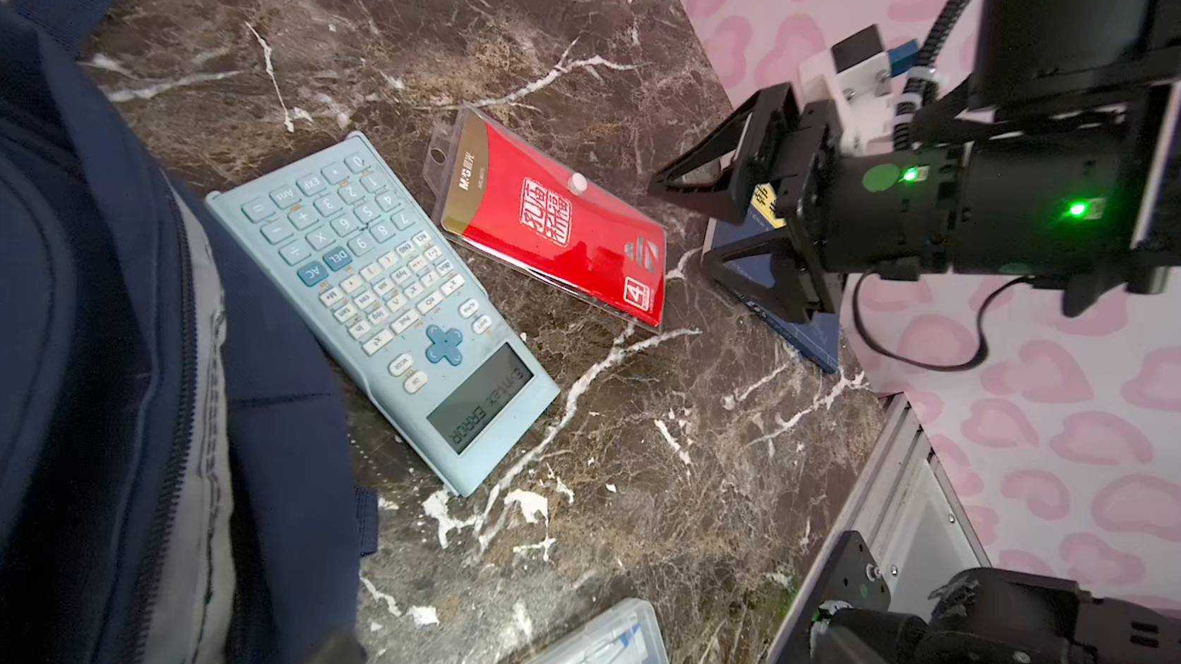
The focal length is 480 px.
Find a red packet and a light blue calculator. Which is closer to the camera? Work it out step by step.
Red packet: pixel (517, 204), depth: about 29.3 cm
Light blue calculator: pixel (327, 219), depth: about 22.0 cm
Depths: 22.0 < 29.3
Closer: light blue calculator
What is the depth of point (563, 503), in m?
0.271
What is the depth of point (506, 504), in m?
0.252
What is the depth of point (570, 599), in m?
0.260
